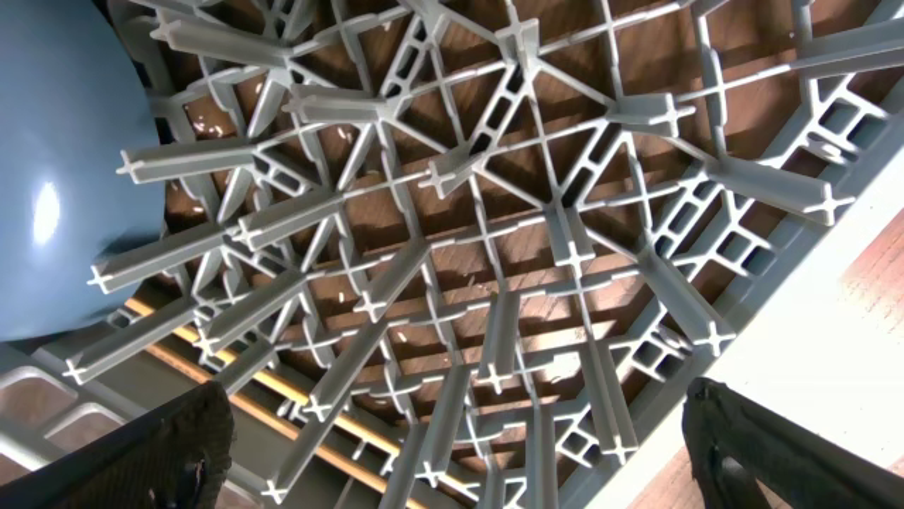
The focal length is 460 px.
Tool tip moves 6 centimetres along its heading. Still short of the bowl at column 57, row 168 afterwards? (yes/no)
Yes.
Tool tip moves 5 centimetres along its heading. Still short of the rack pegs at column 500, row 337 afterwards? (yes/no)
Yes.
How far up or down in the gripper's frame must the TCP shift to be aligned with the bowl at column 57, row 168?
The gripper's vertical error to the bowl at column 57, row 168, expressed in its own frame, is 0.027 metres up.
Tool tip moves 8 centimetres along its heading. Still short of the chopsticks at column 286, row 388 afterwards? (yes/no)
Yes.
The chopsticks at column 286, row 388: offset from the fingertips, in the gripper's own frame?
The gripper should go 0.098 metres left, 0.118 metres down and 0.144 metres forward.
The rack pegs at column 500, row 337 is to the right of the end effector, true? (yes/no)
Yes.
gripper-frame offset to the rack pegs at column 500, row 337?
The TCP reaches the rack pegs at column 500, row 337 after a tool-frame translation of 0.024 metres right, 0.056 metres down and 0.110 metres forward.
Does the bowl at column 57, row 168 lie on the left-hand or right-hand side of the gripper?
Left, no doubt.
